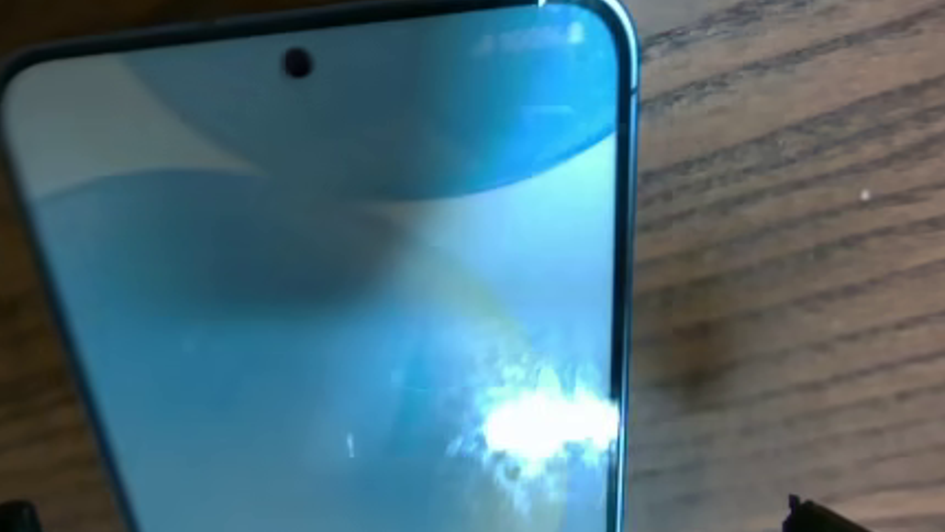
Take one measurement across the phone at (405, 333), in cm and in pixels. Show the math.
Real size ≈ 7.6 cm
Opposite edges: (62, 333), (625, 333)
Size in the image = 625 - 62 = 563 px
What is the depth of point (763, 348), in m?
0.106
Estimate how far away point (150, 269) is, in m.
0.091
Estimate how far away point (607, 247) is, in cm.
9.0
